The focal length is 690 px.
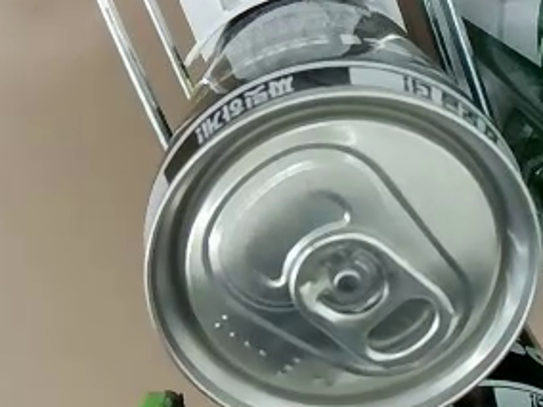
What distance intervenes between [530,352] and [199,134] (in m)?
0.072

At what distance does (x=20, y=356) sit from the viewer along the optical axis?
27.4 cm

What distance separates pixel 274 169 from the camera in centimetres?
8.6

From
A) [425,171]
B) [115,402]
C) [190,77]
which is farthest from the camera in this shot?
[115,402]

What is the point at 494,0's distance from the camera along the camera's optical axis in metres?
0.161

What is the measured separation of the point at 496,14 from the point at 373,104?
0.302ft

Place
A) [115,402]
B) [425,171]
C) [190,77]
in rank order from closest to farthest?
[425,171] → [190,77] → [115,402]

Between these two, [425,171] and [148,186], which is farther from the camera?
[148,186]

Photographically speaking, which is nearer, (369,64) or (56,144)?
(369,64)

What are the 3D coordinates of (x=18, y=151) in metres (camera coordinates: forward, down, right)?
(0.238, -0.018, -0.091)

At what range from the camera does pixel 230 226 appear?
0.296ft

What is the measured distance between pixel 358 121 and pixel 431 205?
15 mm

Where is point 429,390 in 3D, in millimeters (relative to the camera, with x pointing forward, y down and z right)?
(99, 28, 23)

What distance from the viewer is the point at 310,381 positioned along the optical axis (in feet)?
0.330

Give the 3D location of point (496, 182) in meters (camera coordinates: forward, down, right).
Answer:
(0.086, -0.003, 0.029)

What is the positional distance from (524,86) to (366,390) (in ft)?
0.286

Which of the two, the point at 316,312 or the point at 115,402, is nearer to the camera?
the point at 316,312

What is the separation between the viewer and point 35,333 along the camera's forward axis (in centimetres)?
26.9

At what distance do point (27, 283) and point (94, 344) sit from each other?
1.43 inches

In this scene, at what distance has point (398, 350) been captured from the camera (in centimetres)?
9.6

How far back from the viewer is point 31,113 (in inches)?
9.13

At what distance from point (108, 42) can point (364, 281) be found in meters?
0.160

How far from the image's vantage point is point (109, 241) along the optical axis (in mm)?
252
